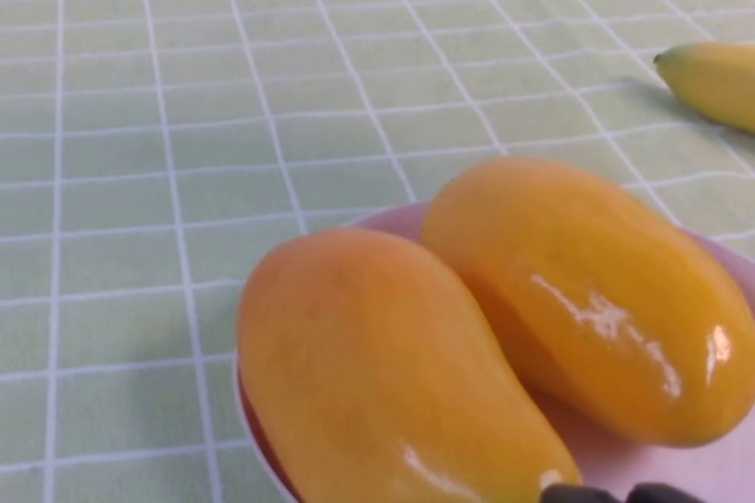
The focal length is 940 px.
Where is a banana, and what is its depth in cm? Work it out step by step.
Position in the image: (716, 82)
Edge pixels: (704, 43), (704, 116)
Apparent size = 116 - 43 = 73 px
Real size ≈ 3.3 cm
Depth = focal length × real size / apparent size = 940 × 3.3 / 73 = 42.5 cm
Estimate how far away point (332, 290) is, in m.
0.24
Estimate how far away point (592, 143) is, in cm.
41.0
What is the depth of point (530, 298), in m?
0.26
